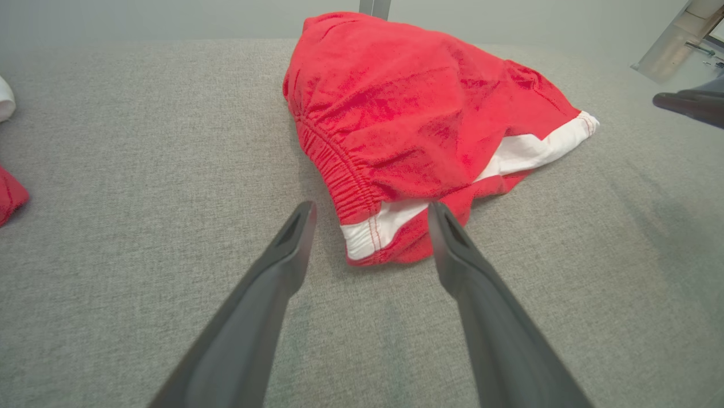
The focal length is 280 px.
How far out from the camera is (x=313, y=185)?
194 mm

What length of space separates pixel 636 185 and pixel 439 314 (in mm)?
247

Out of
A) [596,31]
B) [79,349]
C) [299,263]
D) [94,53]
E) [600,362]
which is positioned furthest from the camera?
[596,31]

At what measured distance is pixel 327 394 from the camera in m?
0.133

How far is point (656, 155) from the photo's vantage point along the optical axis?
0.290 m

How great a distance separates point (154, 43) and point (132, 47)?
0.071 feet

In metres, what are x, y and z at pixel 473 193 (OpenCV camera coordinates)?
(0.064, -0.006, 0.160)

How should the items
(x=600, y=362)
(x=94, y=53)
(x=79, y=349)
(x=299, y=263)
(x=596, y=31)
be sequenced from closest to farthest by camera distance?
(x=299, y=263), (x=79, y=349), (x=600, y=362), (x=94, y=53), (x=596, y=31)

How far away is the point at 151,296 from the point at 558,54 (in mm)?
617

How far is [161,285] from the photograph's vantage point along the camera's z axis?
0.145 metres

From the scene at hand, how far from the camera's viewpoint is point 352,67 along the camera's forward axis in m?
0.161

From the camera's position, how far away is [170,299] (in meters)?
0.143

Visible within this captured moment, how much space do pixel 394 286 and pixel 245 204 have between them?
0.348ft

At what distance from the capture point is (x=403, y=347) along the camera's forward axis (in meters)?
0.149

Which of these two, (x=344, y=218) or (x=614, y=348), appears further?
(x=614, y=348)

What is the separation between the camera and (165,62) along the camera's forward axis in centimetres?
26.9

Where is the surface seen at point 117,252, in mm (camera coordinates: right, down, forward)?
(-135, 27, 151)

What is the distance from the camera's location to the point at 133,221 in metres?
0.162

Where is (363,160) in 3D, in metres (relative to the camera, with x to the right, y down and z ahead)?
(0.001, -0.021, 0.135)

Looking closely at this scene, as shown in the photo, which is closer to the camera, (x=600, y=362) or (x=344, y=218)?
(x=344, y=218)

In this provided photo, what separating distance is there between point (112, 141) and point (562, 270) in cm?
33.0

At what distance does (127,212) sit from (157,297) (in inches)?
2.38

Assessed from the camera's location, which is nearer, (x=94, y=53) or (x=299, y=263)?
(x=299, y=263)
